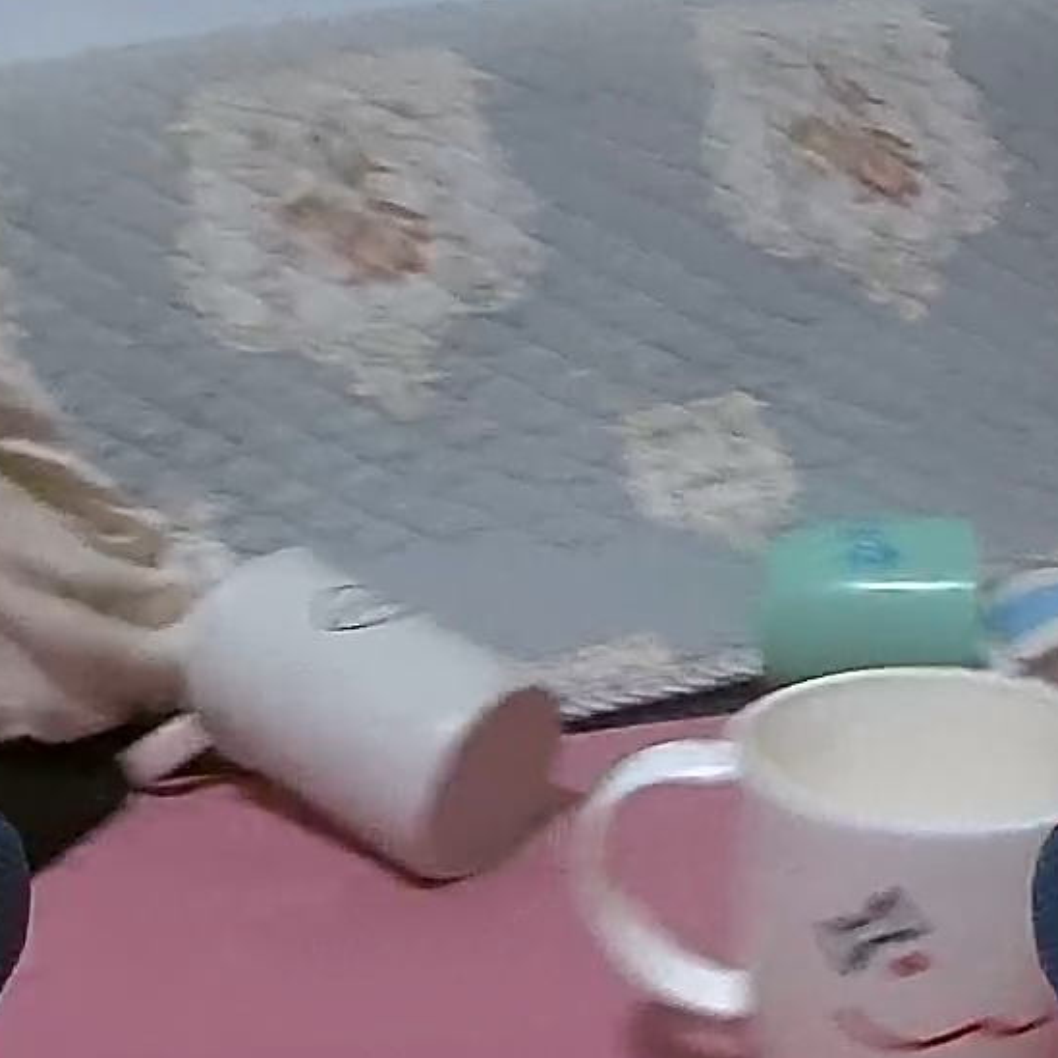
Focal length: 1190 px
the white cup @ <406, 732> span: 5.6 inches.
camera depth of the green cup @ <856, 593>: 18.1 inches.
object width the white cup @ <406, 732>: 2.9 inches.
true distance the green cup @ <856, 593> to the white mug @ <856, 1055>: 11.0 inches.
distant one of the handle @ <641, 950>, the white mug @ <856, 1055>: The handle.
